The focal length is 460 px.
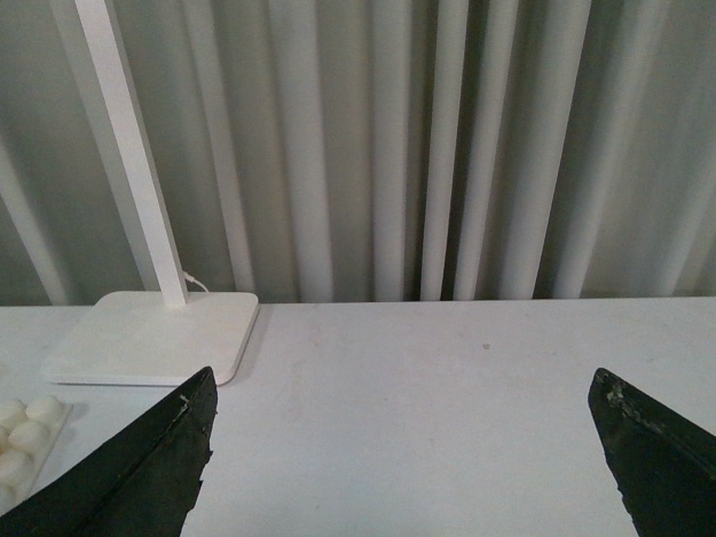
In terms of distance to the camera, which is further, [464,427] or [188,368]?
[188,368]

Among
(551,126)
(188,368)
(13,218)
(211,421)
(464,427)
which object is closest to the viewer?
(211,421)

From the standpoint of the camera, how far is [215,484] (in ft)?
1.232

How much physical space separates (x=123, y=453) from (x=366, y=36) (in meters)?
0.515

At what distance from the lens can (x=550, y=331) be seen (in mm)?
572

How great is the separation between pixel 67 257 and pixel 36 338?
137 mm

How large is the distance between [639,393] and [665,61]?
1.914 ft

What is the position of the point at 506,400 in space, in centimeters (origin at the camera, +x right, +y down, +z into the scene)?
(15.2, 13.5, 46.3)

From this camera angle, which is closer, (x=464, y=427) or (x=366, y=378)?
(x=464, y=427)

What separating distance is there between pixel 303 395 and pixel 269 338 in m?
0.113

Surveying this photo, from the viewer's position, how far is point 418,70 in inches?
19.89

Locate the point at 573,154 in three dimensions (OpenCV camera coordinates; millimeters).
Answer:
(269, -143, 570)

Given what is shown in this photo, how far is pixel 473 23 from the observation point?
0.475 metres

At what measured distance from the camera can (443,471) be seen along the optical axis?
387mm

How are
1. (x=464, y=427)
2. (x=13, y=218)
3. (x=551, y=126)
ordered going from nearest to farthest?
(x=464, y=427), (x=551, y=126), (x=13, y=218)

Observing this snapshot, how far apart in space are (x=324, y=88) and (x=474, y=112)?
0.566 feet

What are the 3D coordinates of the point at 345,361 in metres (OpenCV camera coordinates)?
(-0.014, 0.106, 0.518)

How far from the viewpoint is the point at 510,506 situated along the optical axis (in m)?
0.357

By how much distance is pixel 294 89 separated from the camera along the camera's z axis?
0.509 metres

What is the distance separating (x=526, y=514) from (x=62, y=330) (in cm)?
56.6

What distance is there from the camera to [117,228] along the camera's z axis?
0.622 m

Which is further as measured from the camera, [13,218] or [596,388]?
[13,218]

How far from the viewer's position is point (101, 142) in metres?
0.530
